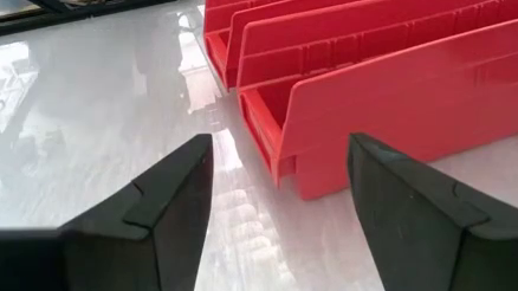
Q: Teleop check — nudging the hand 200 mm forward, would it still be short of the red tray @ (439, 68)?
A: Nope
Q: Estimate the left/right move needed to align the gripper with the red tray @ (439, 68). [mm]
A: right 109
